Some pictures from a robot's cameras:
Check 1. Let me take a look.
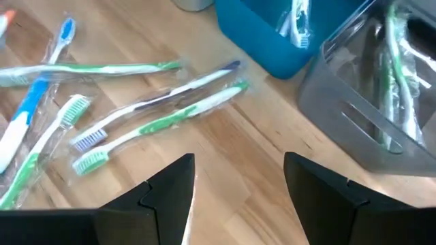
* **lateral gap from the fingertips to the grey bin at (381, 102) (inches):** 5.9 to the right
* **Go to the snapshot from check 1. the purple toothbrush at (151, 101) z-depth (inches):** 8.6
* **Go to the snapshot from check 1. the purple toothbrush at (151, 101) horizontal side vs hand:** left
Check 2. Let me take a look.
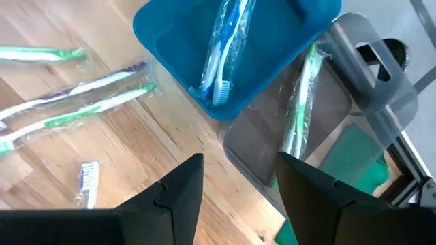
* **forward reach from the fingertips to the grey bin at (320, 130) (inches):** 7.2
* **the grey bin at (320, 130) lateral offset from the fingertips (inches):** 4.9 to the right
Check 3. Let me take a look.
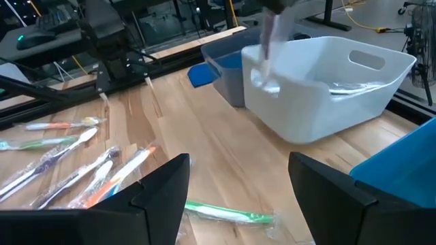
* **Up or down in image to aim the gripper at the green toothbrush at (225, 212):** down
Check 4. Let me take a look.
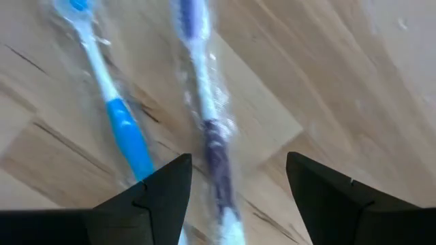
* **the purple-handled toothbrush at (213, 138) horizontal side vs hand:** left
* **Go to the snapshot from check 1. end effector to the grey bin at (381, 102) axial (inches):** 4.6
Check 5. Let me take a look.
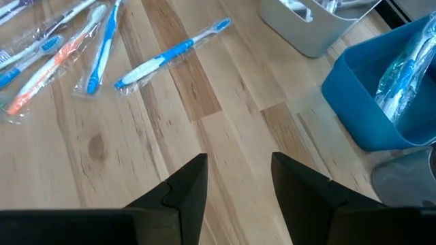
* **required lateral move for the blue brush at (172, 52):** left
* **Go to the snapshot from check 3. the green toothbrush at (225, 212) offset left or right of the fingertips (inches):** 0.3 to the left
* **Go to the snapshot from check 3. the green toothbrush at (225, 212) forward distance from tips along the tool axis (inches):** 3.6
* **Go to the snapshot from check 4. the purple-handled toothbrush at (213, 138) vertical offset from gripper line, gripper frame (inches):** 0.4 up
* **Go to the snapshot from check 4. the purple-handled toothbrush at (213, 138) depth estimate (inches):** 4.3
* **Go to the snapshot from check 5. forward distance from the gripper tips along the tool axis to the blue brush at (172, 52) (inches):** 8.4
